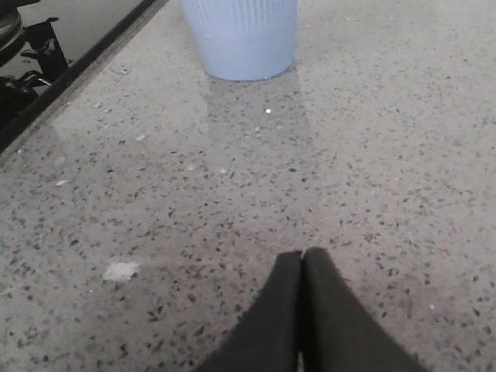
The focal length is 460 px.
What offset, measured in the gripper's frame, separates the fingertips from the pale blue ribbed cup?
Estimate: 33 mm to the left, 62 mm up and 150 mm forward.
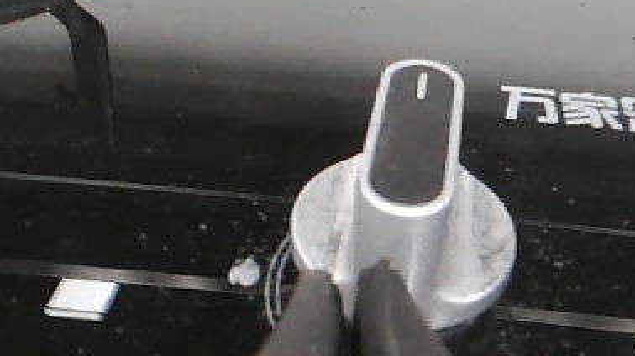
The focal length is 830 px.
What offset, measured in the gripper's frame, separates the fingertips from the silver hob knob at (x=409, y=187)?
Estimate: 10 mm to the right, 12 mm up and 20 mm forward.
